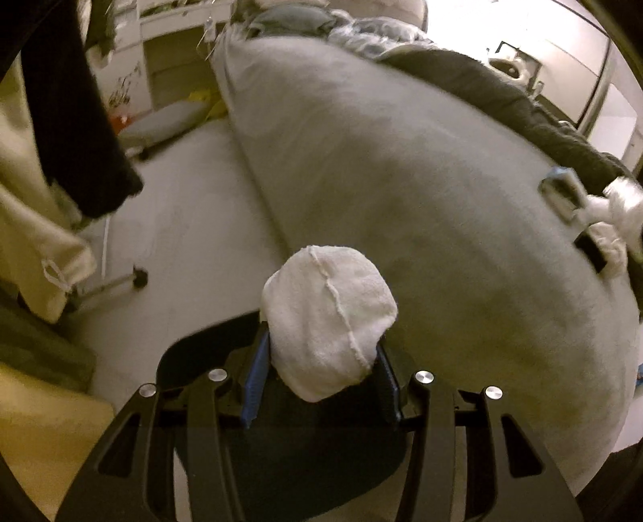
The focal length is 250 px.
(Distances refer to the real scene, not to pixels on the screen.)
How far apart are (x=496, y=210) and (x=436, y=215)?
5.5cm

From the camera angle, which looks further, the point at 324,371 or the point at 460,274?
the point at 460,274

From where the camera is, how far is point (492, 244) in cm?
15.6

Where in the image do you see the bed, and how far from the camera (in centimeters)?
[402, 181], 21.1 centimeters

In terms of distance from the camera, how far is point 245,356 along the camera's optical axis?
90mm

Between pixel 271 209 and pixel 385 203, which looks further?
pixel 271 209

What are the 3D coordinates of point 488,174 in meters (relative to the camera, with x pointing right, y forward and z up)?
(0.161, 0.183, 0.087)

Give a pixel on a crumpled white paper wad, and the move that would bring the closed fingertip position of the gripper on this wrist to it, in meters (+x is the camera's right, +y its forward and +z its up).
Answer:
[330, 321], offset (0.005, -0.031, 0.012)

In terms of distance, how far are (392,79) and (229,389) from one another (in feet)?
1.52

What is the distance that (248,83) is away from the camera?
21.72 inches

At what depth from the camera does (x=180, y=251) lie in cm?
59.2

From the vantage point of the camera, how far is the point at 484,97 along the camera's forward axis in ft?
1.00

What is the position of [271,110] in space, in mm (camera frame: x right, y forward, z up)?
(-103, 447, 333)

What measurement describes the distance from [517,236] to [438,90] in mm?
365

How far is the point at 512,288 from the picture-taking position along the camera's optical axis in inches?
5.52

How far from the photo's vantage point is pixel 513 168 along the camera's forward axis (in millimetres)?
201

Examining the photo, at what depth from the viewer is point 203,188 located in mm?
723

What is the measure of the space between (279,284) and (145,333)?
54.2cm

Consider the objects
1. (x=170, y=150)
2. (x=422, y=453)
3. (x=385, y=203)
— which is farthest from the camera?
(x=170, y=150)
